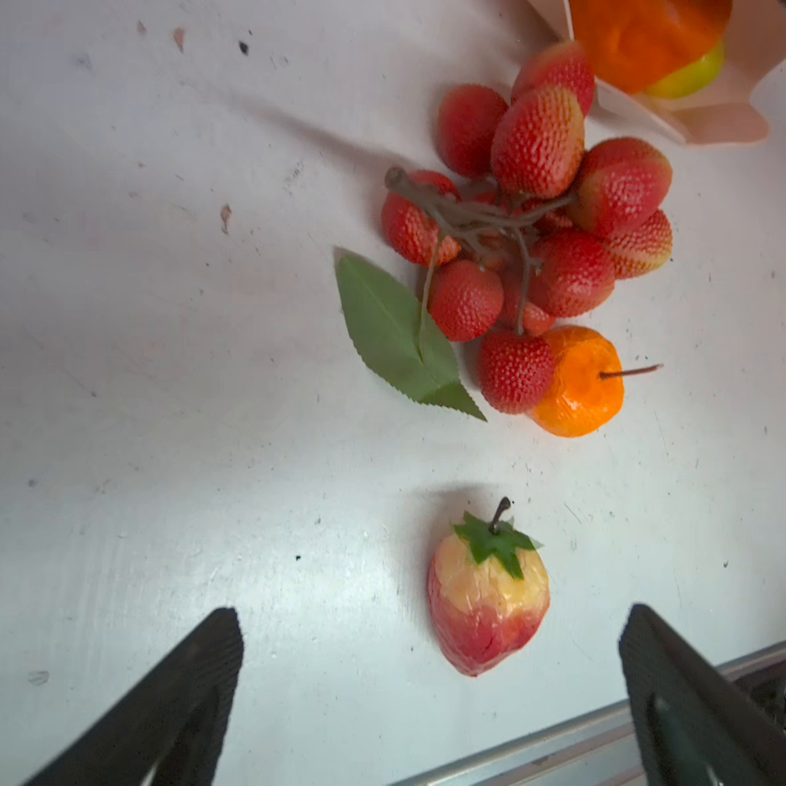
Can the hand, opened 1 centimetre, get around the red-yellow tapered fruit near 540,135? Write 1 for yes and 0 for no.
0
